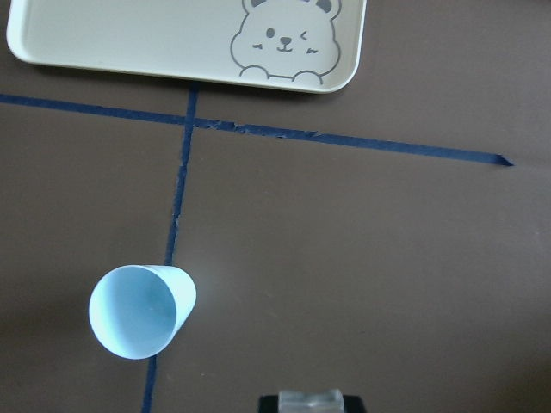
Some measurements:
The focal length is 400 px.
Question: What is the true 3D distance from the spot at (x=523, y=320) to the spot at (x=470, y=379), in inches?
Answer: about 3 inches

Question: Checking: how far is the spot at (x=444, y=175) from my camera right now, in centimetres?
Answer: about 38 centimetres

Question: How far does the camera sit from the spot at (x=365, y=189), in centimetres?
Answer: about 39 centimetres

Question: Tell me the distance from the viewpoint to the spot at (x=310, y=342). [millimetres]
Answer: about 391 millimetres

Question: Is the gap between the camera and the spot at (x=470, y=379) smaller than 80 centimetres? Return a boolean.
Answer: true

